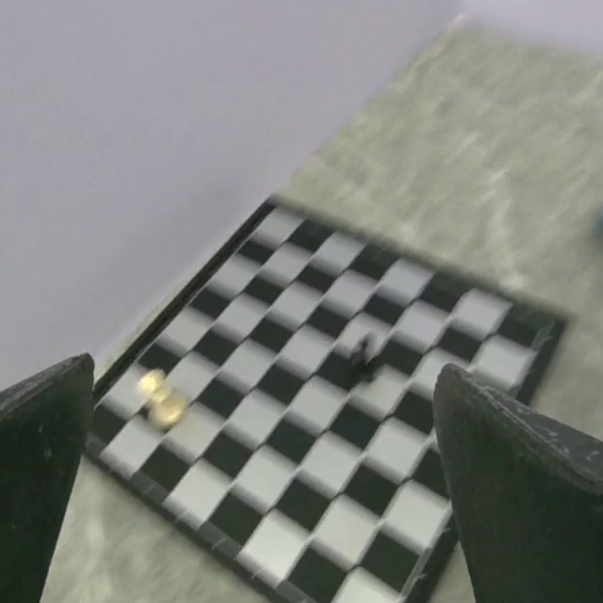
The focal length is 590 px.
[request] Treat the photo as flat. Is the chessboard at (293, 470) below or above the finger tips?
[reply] The chessboard at (293, 470) appears below the finger tips in the photo.
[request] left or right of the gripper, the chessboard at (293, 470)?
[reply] The answer is right.
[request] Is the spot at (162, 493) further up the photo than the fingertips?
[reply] No.
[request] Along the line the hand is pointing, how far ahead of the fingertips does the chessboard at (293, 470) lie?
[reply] 10.0cm from the fingertips.
